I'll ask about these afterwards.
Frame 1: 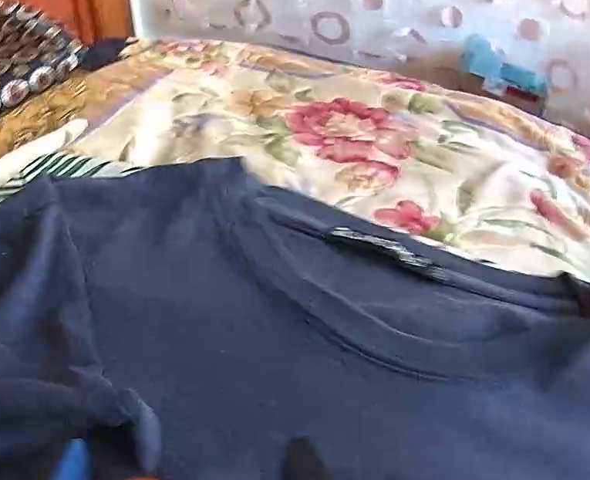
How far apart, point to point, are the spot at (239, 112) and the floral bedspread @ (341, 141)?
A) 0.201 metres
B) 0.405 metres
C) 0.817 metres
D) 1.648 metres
A)
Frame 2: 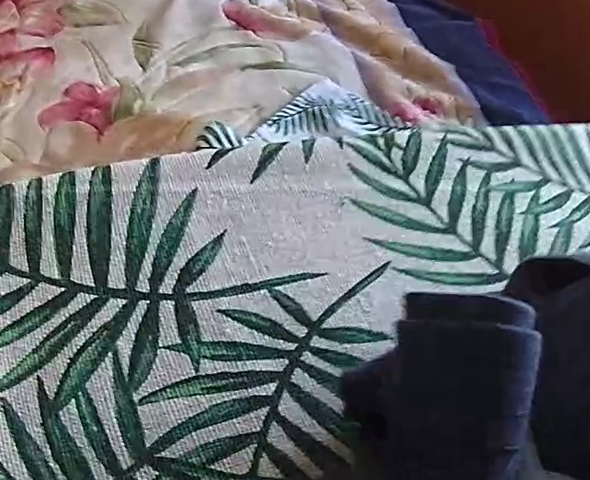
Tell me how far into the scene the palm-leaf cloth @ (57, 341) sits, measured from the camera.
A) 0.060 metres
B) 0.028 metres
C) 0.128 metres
C)
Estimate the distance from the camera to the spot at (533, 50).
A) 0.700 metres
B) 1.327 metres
B)
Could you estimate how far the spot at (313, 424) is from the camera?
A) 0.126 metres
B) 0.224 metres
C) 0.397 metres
A)
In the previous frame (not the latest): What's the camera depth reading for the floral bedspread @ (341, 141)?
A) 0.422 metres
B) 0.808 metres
B)
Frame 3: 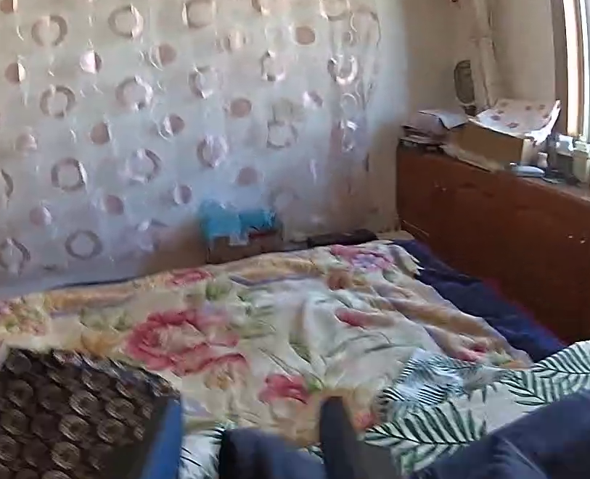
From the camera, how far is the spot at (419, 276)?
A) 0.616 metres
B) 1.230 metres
B)
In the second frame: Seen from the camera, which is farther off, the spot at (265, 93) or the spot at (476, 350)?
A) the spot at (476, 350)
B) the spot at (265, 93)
B)
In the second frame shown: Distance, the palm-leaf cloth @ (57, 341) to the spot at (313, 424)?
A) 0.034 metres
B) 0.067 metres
B)
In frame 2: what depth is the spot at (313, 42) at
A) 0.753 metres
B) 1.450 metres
A)
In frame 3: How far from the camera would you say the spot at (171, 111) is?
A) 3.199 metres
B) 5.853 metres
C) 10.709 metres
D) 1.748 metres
D)
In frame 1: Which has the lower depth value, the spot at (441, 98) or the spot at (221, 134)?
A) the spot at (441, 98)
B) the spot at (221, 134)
B)
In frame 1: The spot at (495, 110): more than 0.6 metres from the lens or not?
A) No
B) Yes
B)
